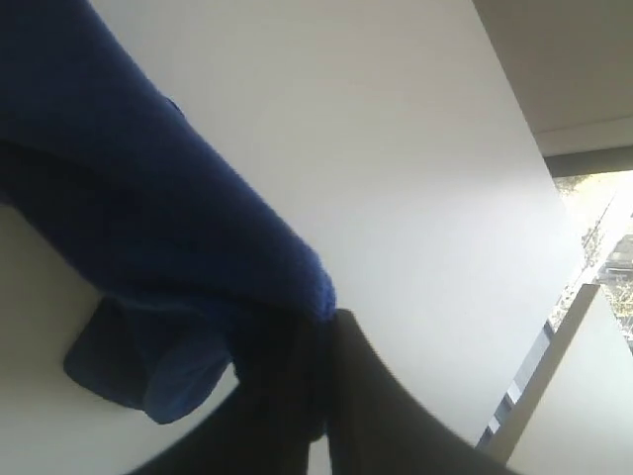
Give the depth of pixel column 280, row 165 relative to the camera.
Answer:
38.2 cm
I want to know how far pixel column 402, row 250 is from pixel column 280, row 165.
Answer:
15.1 cm
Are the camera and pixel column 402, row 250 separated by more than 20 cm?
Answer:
yes
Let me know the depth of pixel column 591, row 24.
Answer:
80.9 cm
